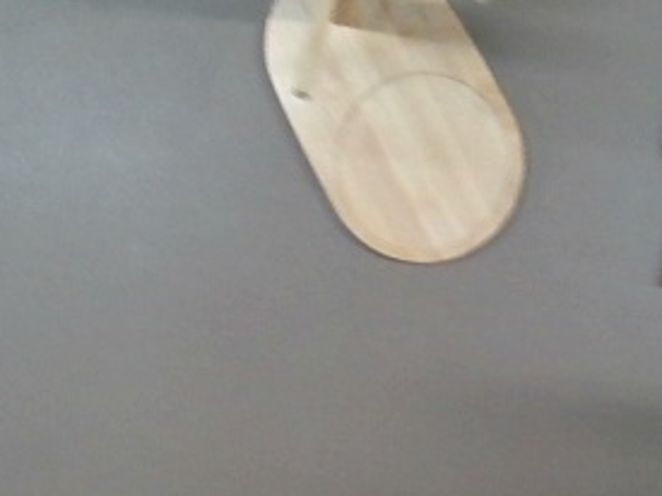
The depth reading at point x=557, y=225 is 658 millimetres.
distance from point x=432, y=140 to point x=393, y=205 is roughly 51 millimetres
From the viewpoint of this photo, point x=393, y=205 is 650 millimetres away.
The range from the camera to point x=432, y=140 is 650 millimetres.
